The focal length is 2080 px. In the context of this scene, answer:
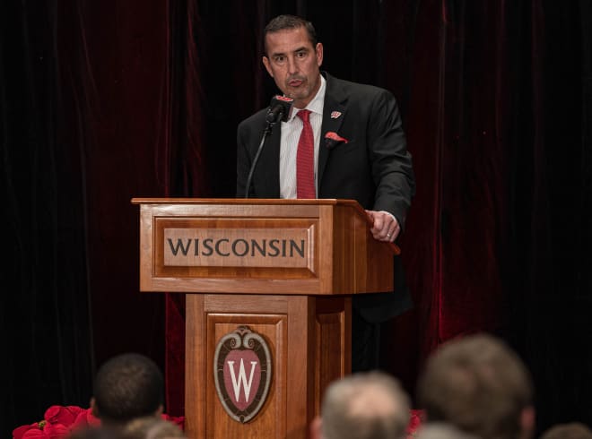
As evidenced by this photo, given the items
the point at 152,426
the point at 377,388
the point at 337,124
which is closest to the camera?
the point at 377,388

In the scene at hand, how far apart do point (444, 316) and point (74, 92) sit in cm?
215

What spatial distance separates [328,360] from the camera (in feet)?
19.7

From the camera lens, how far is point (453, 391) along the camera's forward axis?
2.65 metres

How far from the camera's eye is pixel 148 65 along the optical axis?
31.6ft

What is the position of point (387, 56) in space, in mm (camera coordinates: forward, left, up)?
(8914, -391, 699)

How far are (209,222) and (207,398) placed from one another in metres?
0.50

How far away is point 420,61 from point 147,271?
3346 mm

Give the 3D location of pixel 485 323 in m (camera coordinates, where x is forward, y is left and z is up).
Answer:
(8.75, -0.80, -0.44)

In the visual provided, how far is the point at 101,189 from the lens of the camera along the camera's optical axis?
971cm

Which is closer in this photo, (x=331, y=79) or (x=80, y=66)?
(x=331, y=79)

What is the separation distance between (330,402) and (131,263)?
276 inches

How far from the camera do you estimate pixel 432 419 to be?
107 inches

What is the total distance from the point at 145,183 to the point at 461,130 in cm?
168

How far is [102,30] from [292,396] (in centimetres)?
450

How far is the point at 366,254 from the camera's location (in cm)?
589

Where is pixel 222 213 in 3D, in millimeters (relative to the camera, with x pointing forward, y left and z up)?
(5652, 201, 16)

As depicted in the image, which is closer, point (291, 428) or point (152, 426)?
point (152, 426)

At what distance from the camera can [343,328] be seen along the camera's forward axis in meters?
6.19

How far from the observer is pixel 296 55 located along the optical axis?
7102mm

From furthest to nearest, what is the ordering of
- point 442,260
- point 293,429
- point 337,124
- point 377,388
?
point 442,260, point 337,124, point 293,429, point 377,388

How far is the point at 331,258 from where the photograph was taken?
5426 millimetres

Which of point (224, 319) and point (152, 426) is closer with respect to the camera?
point (152, 426)
